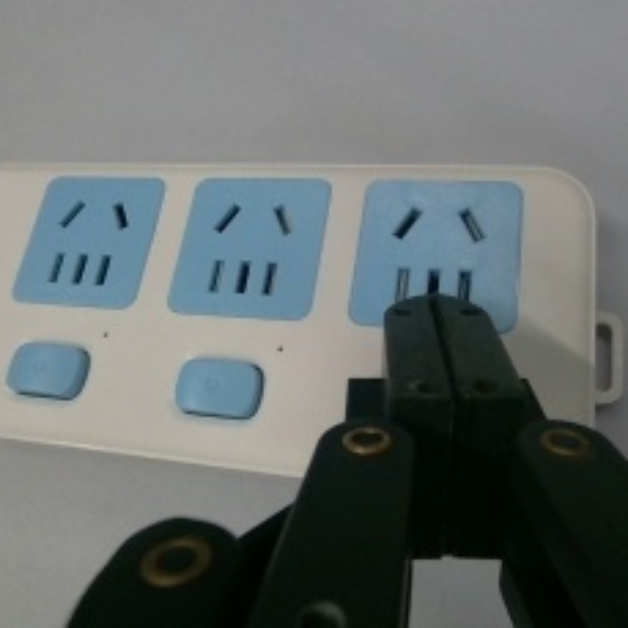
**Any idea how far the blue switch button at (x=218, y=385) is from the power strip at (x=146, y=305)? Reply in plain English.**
The blue switch button at (x=218, y=385) and the power strip at (x=146, y=305) are 27 mm apart.

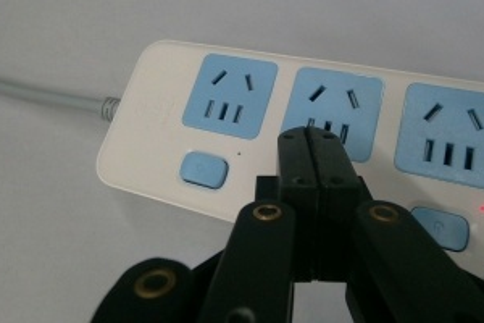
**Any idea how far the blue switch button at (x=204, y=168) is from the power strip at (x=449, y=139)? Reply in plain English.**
The blue switch button at (x=204, y=168) and the power strip at (x=449, y=139) are 88 mm apart.

